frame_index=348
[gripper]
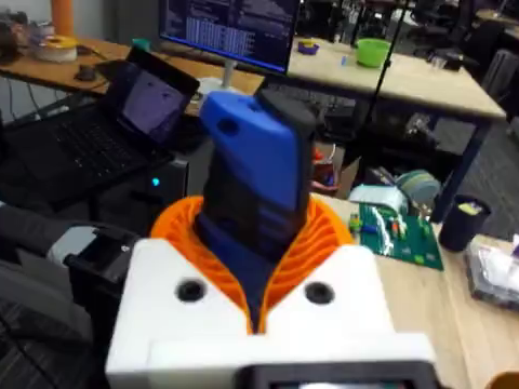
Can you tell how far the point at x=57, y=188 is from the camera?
0.83 meters.
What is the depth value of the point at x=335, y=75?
2.49 meters.
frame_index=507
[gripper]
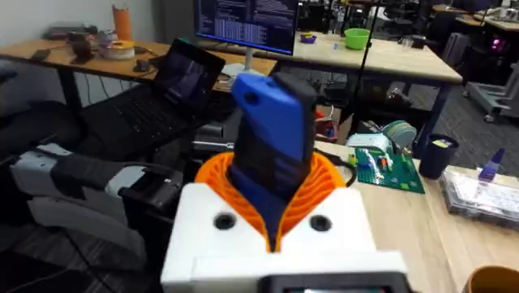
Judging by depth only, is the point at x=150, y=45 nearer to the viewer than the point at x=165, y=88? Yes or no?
No.
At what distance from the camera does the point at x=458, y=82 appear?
2.28 meters.
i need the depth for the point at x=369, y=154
0.97 meters.
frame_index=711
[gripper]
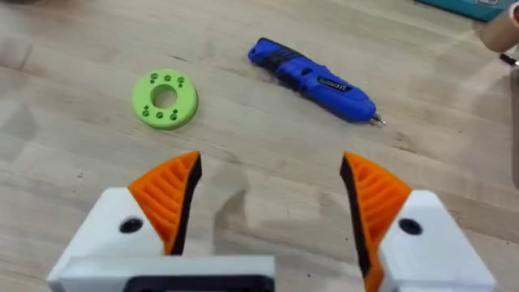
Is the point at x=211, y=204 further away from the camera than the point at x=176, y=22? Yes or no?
No.
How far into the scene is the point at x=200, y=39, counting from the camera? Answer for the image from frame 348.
1.64 meters.
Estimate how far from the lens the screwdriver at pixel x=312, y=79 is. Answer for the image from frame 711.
0.43 meters.
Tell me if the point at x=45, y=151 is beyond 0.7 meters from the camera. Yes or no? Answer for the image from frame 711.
No.
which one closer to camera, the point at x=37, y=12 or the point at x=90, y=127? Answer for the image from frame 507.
The point at x=90, y=127.
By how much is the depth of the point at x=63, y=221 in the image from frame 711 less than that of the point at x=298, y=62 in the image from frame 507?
2.02 meters.
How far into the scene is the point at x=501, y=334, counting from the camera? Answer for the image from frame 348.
0.75 meters.
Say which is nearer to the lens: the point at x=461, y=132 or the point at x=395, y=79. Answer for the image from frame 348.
The point at x=395, y=79.
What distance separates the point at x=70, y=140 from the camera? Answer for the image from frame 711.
0.42 meters.
